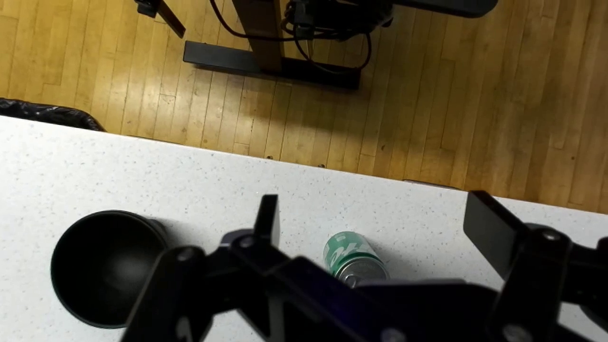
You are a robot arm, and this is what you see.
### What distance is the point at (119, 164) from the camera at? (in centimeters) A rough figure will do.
41

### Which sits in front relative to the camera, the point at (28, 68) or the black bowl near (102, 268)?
black bowl near (102, 268)

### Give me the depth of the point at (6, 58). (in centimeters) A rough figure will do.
124

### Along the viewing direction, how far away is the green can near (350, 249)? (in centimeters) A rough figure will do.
35

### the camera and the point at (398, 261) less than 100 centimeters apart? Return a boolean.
true

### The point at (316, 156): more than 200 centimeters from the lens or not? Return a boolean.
false

